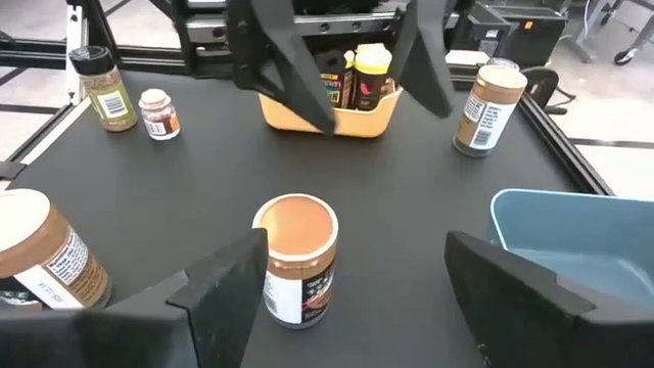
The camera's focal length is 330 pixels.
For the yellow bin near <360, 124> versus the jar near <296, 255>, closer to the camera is the jar.
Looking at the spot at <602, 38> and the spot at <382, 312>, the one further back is the spot at <602, 38>.
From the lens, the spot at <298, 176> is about 42 cm away.
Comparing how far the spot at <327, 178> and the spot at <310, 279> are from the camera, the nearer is the spot at <310, 279>.
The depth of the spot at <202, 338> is 6 cm.
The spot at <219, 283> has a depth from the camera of 7 cm.
